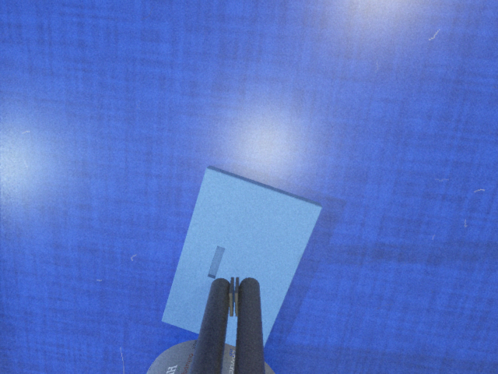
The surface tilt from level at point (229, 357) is 90°.
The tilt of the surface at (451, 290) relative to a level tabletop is 0°.
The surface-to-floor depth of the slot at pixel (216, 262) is 0.004 m.
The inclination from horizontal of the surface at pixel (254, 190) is 0°.
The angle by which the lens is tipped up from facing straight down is 14°.
